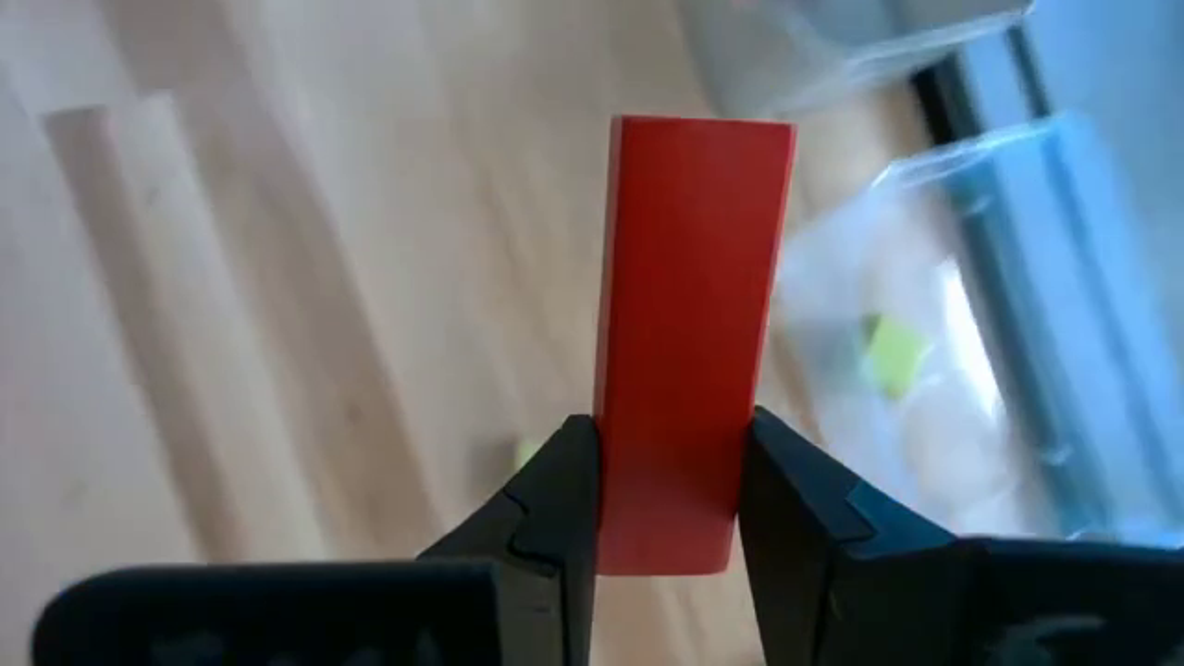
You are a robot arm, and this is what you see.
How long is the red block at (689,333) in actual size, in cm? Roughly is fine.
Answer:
~7 cm
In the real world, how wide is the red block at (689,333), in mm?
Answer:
~24 mm
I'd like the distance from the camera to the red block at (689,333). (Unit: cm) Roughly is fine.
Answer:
~9 cm
